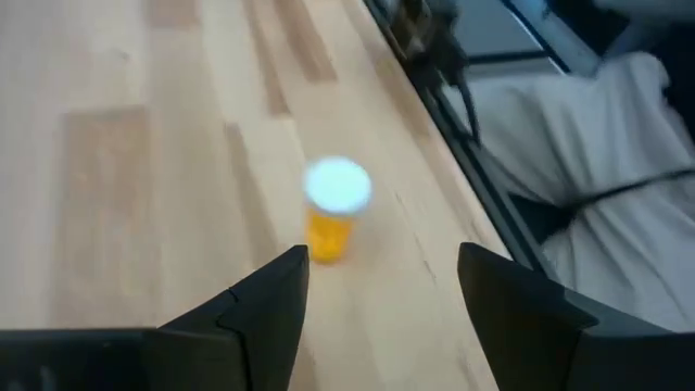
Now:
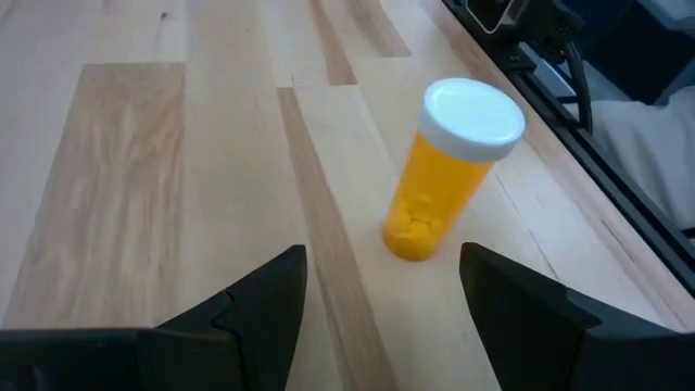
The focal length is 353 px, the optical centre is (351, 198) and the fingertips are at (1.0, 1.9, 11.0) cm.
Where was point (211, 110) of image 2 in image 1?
[171, 149]
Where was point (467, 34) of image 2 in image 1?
[390, 51]
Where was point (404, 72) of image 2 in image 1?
[331, 97]
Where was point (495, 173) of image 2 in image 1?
[393, 185]
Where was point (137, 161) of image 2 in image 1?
[119, 199]
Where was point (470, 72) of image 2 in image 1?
[387, 89]
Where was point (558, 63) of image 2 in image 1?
[454, 86]
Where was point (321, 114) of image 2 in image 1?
[261, 147]
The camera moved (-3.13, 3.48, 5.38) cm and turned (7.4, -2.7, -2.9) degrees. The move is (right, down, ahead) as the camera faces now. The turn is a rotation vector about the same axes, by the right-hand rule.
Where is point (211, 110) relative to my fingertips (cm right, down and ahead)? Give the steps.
Same point in image 1: (171, 149)
Lens distortion: small
With the camera's turn undone = (171, 149) rotated by (-7.4, 2.7, 2.9) degrees = (195, 187)
Disparity in y = 187 − 110 = 77 px
Pixels from centre = 187 − 198 = -11 px
Depth = (focal length × move down − pixels from centre × move ahead) ÷ disparity = (353 × 3.48 − (-11) × 5.38) ÷ 77 = (1228.44 − (-59.18)) ÷ 77 = 1287.62 ÷ 77 = 16.7 cm
Right of the camera = (x − centre x) × depth ÷ focal length = (211 − 351) × 16.7 ÷ 353 = -6.6 cm
Down from the camera = (y − centre y) × depth ÷ focal length = (110 − 198) × 16.7 ÷ 353 = -4.2 cm
Offset = (right, down, depth) − fingertips = (-6.6, -4.2, 16.7) − (1.0, 1.9, 11.0) = (-7.6, -6.1, 5.7) cm
Between the fingers? no
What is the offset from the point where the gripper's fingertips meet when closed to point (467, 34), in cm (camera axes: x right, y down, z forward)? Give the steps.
Same point in image 1: (390, 51)
Lens distortion: small
With the camera's turn undone = (390, 51) rotated by (-7.4, 2.7, 2.9) degrees = (411, 104)
Disparity in y = 104 − 34 = 70 px
Pixels from centre = 104 − 198 = -94 px
Depth = (focal length × move down − pixels from centre × move ahead) ÷ disparity = (353 × 3.48 − (-94) × 5.38) ÷ 70 = (1228.44 − (-505.72)) ÷ 70 = 1734.16 ÷ 70 = 24.8 cm
Right of the camera ≈ 8.3 cm
Down from the camera ≈ -11.7 cm
Offset = (right, down, depth) − fingertips = (8.3, -11.7, 24.8) − (1.0, 1.9, 11.0) = (7.3, -13.6, 13.8) cm
Between the fingers? no
